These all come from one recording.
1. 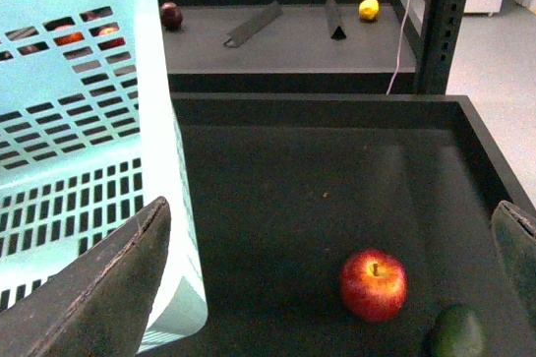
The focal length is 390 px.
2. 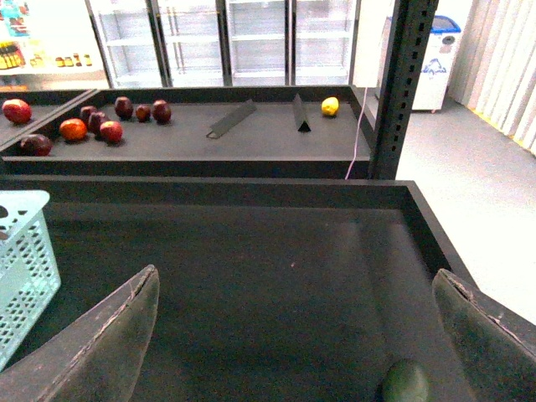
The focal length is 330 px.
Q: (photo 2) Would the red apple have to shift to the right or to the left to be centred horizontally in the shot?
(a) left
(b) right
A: b
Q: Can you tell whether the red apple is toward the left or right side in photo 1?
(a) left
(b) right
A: b
